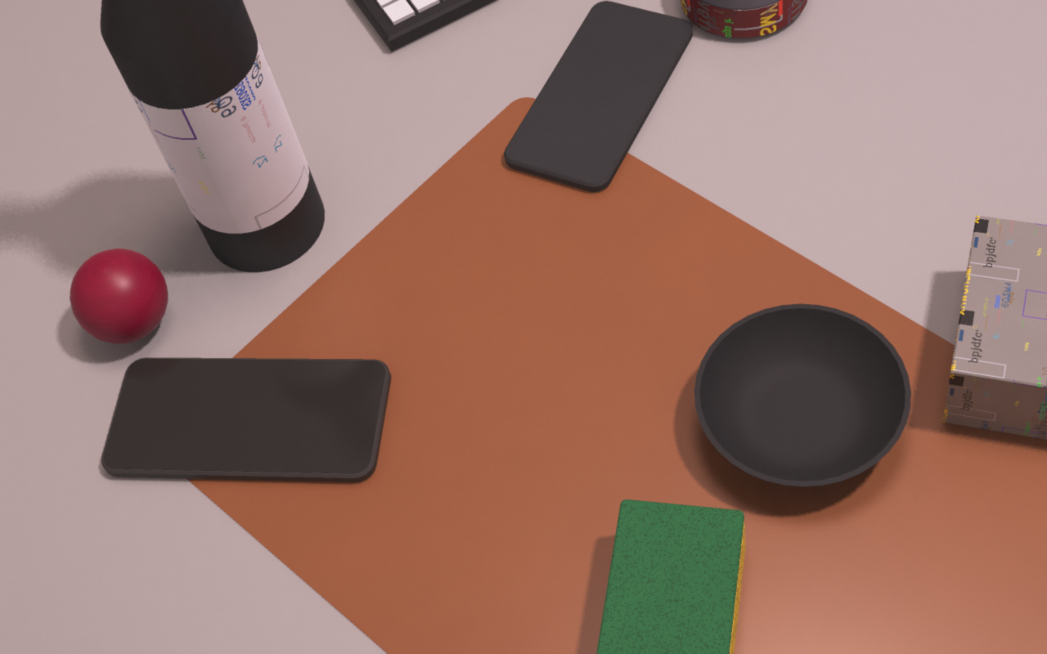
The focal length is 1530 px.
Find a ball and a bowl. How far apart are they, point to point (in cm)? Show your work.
Ball: at (119, 296), depth ≈ 88.5 cm
Bowl: at (802, 395), depth ≈ 83.8 cm
Difference in the image plane ≈ 39.1 cm
Depth difference = 88.5 - 83.8 = 4.7 cm
Straight-line distance = √(difference in the image plane² + depth difference²) = √(39.1² + 4.7²) = 39.4 cm
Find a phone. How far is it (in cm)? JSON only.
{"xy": [599, 96], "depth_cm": 97.5}
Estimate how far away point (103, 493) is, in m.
0.87
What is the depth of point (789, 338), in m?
0.85
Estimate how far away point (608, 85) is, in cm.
97.9
